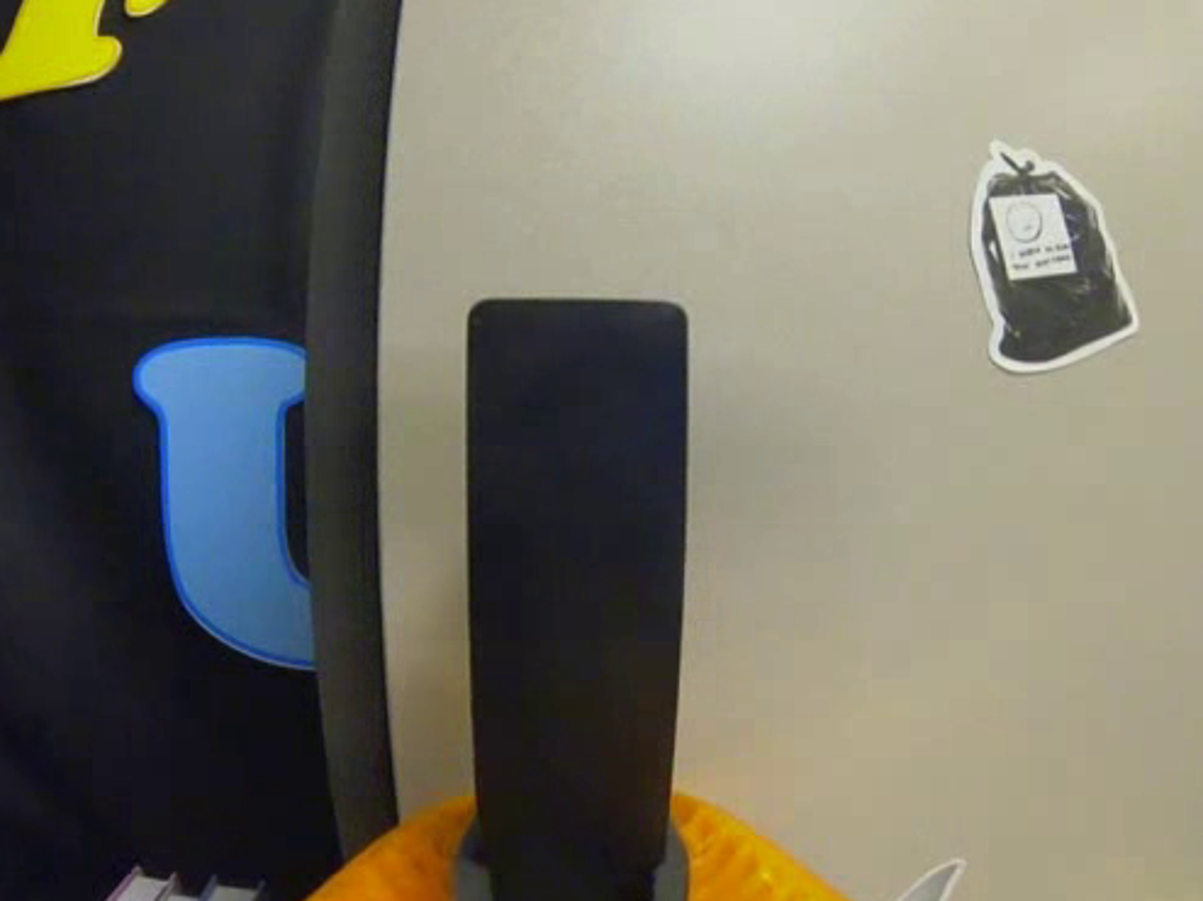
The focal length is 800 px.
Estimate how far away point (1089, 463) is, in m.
0.145
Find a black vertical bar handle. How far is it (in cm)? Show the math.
Position in the image: (575, 385)
Edge pixels: (471, 652), (680, 652)
Span in pixels = 680 - 471 = 209 px
Actual span ≈ 2.8 cm
Depth = focal length × actual span / span in pixels = 800 × 2.8 / 209 = 10.7 cm
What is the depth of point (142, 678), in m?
0.569
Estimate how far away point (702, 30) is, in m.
0.138
